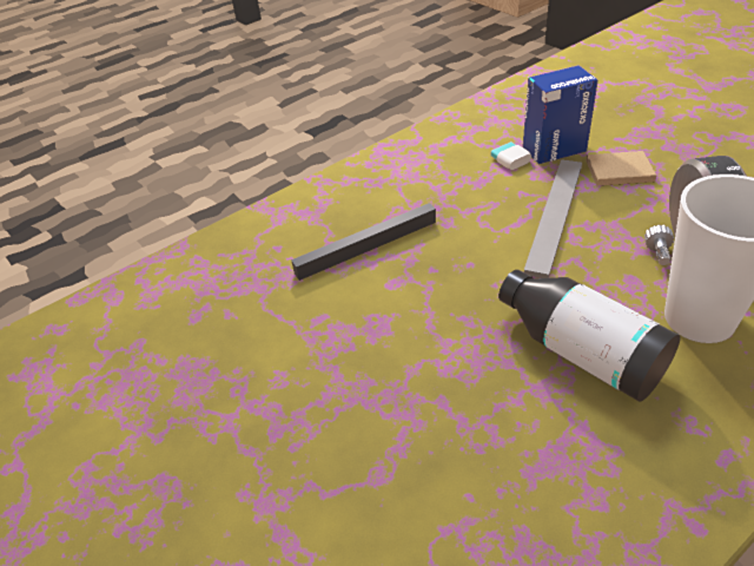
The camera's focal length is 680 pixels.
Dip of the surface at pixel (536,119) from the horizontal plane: 90 degrees
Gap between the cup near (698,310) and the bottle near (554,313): 35 mm
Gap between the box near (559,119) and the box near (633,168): 16 mm
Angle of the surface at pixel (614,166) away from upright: 90 degrees
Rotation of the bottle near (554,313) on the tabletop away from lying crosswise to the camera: 45 degrees
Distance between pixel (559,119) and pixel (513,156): 59 mm
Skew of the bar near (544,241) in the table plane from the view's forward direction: 25 degrees
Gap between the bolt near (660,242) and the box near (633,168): 95 mm
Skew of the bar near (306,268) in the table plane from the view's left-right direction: 29 degrees
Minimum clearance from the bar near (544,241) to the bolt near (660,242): 72 mm
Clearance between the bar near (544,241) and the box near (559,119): 9 mm
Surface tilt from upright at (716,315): 6 degrees
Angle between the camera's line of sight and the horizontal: 43 degrees
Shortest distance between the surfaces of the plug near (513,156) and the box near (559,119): 5 mm
